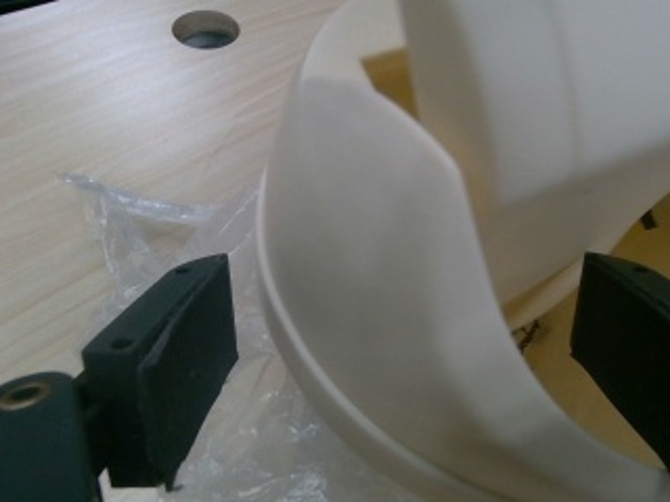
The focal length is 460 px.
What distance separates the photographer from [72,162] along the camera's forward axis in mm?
275

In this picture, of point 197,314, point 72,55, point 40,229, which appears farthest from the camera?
point 72,55

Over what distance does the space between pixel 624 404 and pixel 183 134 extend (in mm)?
281

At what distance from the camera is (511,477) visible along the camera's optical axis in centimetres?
7.3

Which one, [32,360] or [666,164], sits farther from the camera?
[32,360]

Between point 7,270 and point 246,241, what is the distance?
118 mm

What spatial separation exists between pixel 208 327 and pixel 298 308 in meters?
0.02

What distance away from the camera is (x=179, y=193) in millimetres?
270

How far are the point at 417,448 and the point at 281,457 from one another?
6.19 inches

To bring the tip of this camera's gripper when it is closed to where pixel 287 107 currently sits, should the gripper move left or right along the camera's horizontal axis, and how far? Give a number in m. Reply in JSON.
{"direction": "left", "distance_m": 0.025}

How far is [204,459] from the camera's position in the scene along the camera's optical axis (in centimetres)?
21.1

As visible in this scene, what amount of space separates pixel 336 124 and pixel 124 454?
59 mm

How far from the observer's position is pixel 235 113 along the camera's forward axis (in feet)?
1.01

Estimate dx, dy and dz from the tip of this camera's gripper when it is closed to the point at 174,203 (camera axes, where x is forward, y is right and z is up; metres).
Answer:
(0.151, -0.107, 0.034)

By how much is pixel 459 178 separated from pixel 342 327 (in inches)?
1.33

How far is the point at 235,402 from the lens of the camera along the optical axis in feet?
0.72

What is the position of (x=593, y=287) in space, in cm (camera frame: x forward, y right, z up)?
(8.8, 5.2, -0.7)

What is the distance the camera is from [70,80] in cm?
31.1

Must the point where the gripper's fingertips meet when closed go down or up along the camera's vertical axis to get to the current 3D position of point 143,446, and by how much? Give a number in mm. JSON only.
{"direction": "down", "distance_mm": 20}

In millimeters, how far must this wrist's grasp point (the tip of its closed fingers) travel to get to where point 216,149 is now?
212

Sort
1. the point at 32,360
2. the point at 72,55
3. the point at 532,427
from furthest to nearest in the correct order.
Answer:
the point at 72,55 → the point at 32,360 → the point at 532,427

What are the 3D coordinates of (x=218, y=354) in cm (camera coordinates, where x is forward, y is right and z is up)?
(9.1, -2.3, -2.0)

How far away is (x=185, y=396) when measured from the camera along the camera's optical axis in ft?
0.25

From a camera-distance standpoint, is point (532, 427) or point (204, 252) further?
point (204, 252)

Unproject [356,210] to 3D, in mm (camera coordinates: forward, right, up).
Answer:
(70, 3, 6)

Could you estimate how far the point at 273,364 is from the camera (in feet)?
0.75
